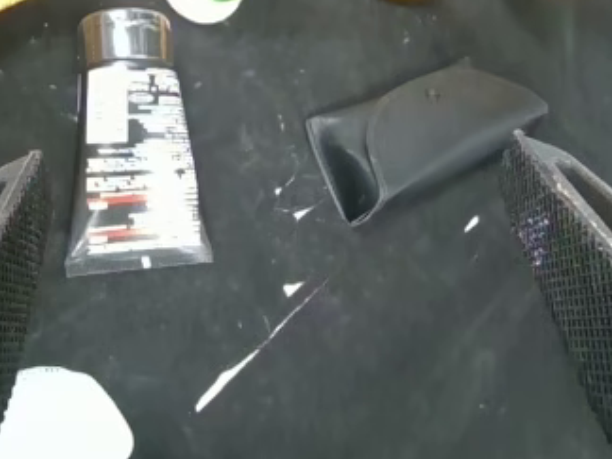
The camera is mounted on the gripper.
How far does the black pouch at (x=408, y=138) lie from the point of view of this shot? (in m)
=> 0.373
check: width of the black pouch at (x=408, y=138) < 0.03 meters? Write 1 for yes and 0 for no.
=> 0
